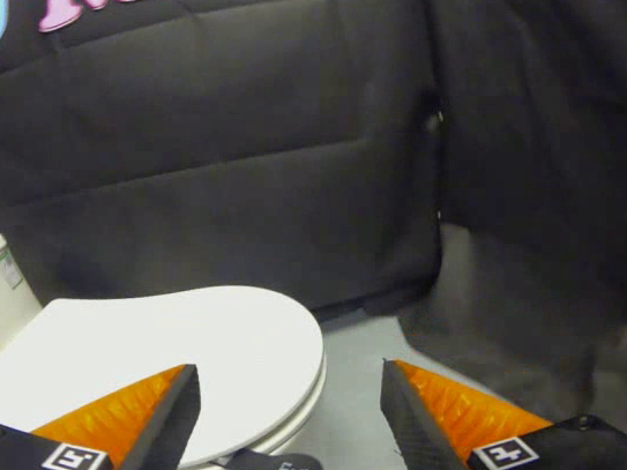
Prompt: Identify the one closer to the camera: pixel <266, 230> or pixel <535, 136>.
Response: Pixel <535, 136>

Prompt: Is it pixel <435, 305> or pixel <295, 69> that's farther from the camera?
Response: Pixel <435, 305>

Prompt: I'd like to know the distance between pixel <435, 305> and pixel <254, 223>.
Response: 61.5 cm

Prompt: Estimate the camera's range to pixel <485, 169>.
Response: 74.9 cm

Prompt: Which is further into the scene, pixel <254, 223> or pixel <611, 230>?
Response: Pixel <254, 223>

